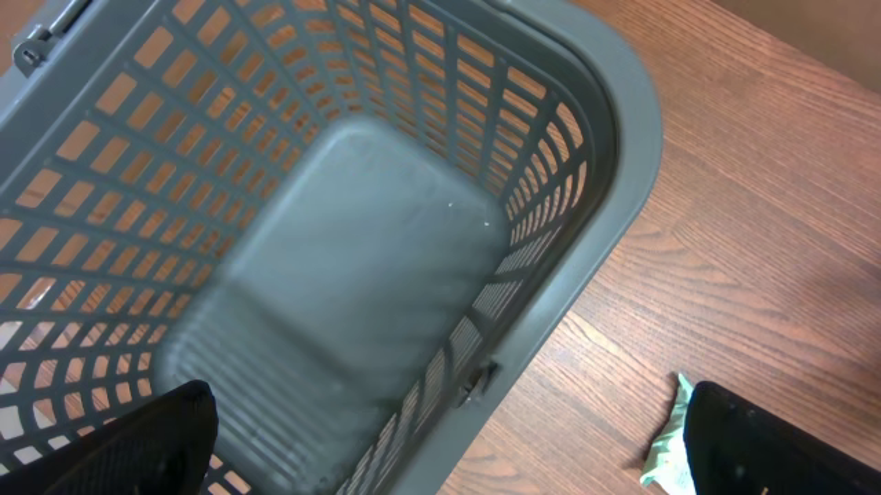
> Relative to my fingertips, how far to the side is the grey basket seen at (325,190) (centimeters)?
Left 12.4 centimeters.
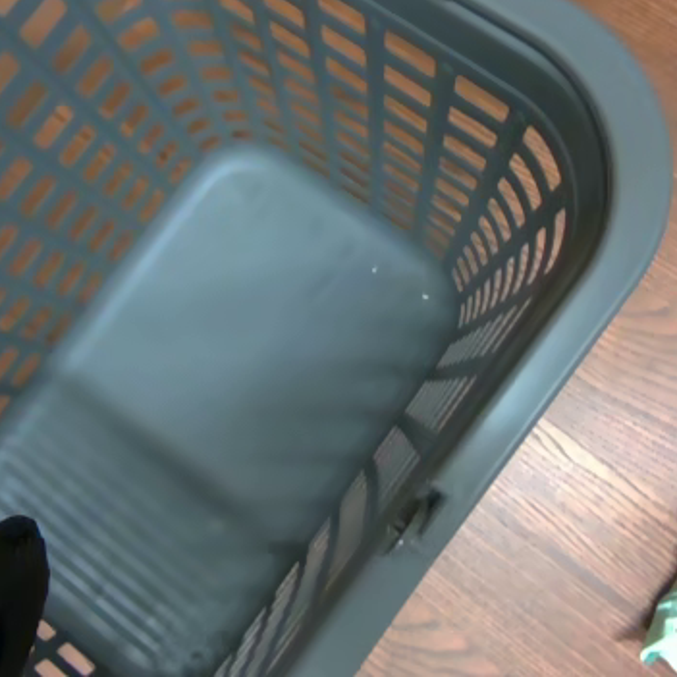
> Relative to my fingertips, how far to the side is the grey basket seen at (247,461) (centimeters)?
Left 8.3 centimeters.
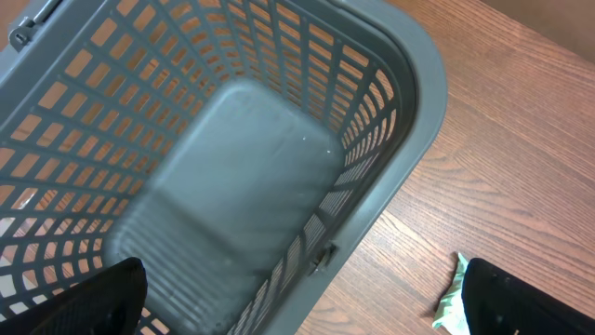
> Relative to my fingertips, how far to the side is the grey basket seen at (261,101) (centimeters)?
Left 5.9 centimeters.
